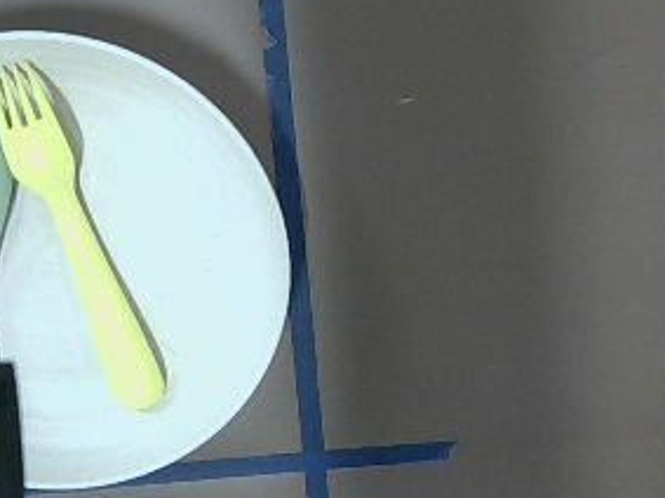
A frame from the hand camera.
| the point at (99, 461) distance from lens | 48.4 centimeters |
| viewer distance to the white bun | no white bun visible |
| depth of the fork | 44.8 centimeters |
